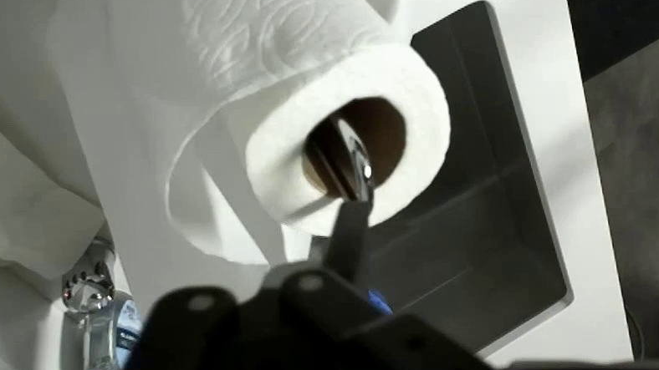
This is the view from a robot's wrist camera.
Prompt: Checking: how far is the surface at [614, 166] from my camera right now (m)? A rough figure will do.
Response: Its depth is about 2.03 m.

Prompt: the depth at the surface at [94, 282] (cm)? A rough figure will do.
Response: Looks like 59 cm.

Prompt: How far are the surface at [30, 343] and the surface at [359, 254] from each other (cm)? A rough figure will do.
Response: That's roughly 51 cm.

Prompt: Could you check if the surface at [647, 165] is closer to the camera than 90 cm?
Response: Nope

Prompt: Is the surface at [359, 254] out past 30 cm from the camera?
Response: Nope

